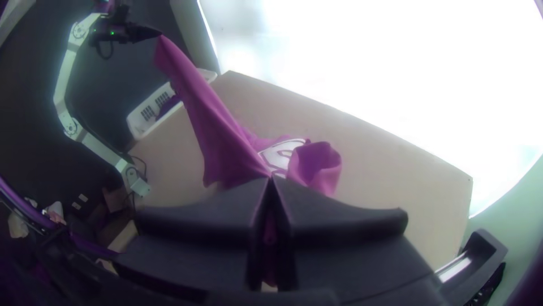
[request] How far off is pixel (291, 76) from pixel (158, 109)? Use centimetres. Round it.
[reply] 87cm
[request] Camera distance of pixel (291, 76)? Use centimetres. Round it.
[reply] 92cm
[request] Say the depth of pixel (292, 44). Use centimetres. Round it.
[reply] 78cm
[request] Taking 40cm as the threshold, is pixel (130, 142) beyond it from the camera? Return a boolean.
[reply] true
